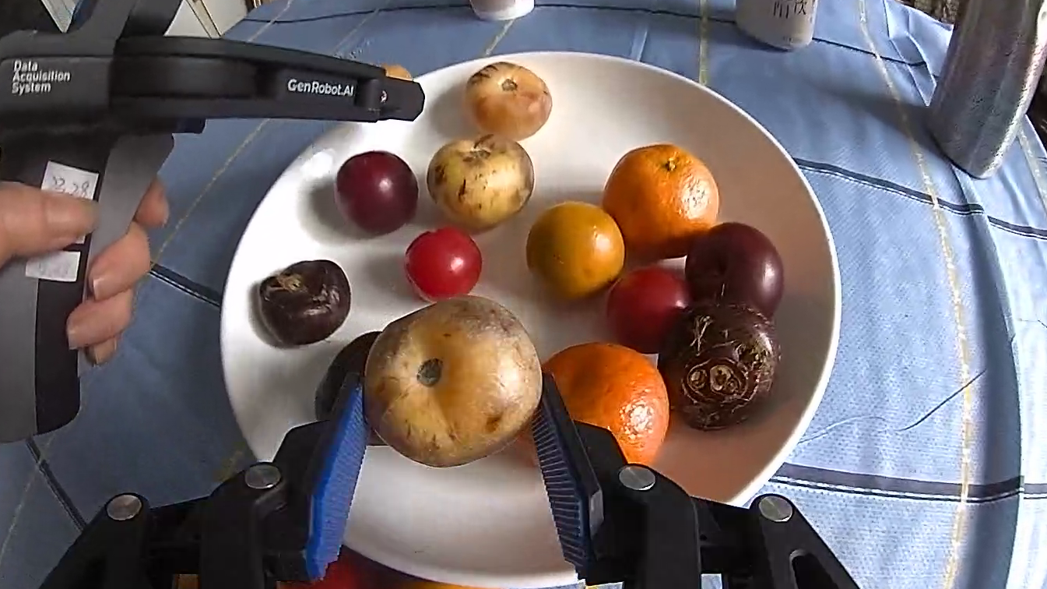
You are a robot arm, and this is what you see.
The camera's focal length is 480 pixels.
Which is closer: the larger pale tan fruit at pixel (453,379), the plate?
larger pale tan fruit
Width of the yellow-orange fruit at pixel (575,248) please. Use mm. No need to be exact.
34
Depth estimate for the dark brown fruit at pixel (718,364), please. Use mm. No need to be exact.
123
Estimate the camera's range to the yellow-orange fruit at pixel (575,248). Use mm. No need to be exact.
165
